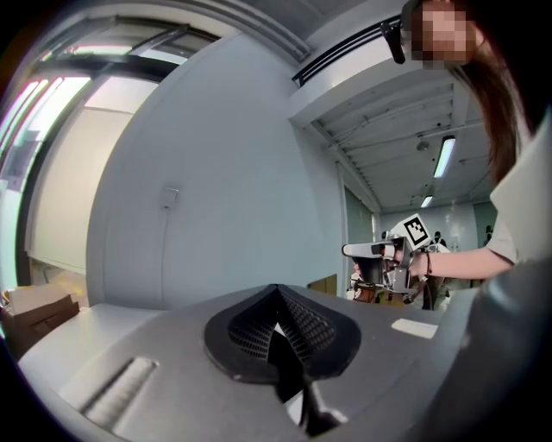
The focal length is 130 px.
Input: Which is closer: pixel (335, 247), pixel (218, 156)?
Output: pixel (218, 156)
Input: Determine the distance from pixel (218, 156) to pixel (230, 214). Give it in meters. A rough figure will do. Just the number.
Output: 0.4
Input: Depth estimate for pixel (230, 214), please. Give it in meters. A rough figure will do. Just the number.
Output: 0.7
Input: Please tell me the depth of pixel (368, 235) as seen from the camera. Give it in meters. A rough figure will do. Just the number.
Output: 3.4
